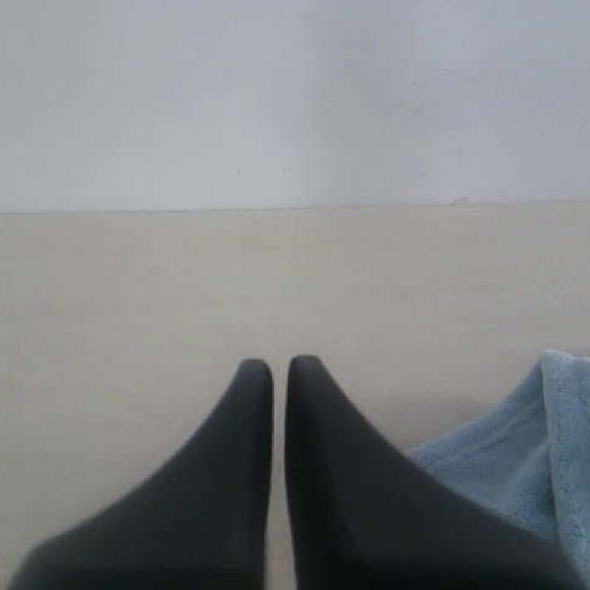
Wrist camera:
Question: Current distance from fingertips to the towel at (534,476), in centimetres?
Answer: It's 29.9 cm.

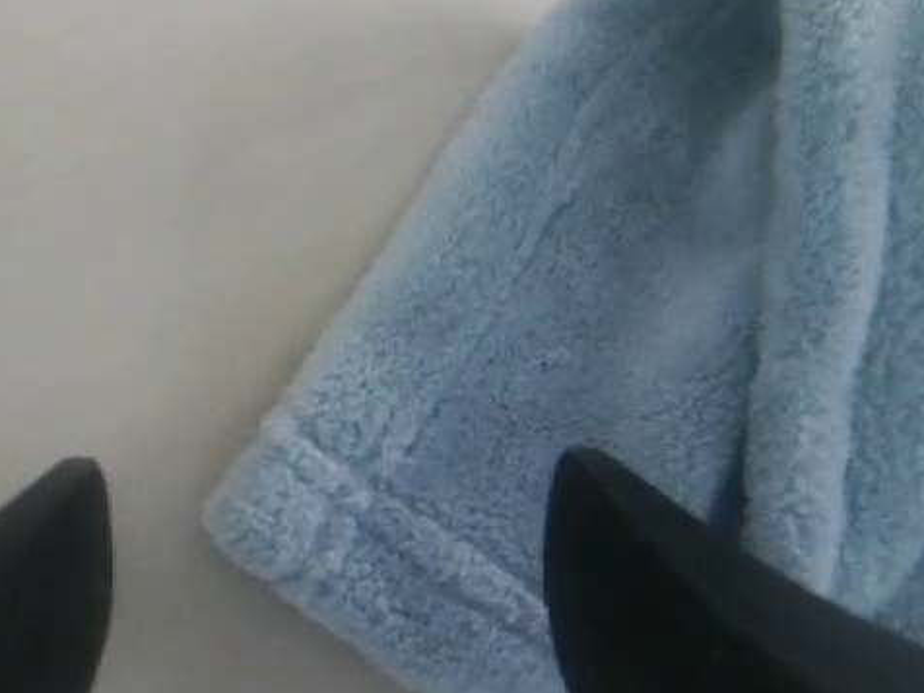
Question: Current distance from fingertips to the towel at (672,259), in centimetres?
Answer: It's 9.4 cm.

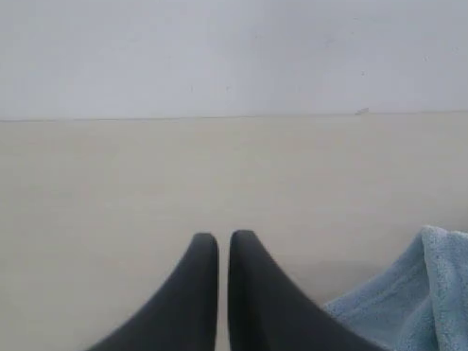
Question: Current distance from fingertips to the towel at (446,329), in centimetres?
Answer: It's 28.8 cm.

